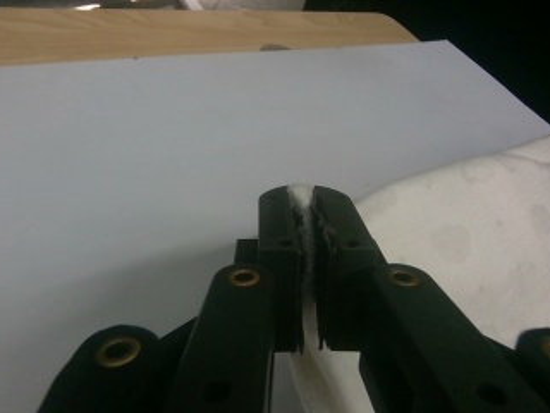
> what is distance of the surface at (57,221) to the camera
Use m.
0.164 m
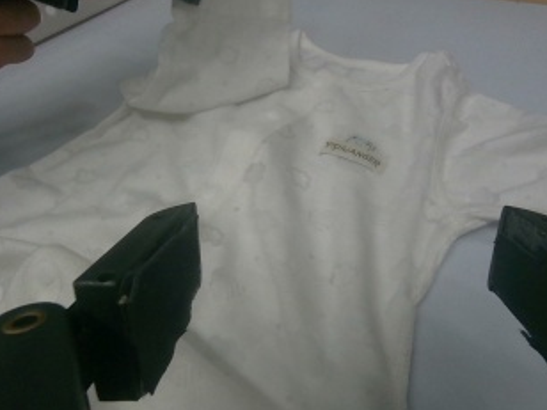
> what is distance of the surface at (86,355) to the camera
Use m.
0.067 m
